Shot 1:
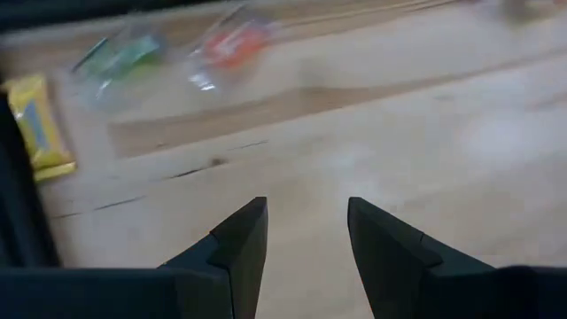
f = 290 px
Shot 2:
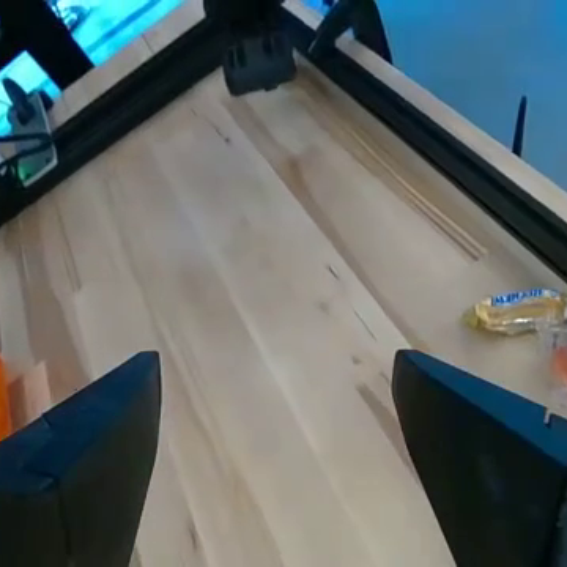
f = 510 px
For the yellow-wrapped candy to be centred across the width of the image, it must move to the left.
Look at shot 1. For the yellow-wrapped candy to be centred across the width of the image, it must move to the right.
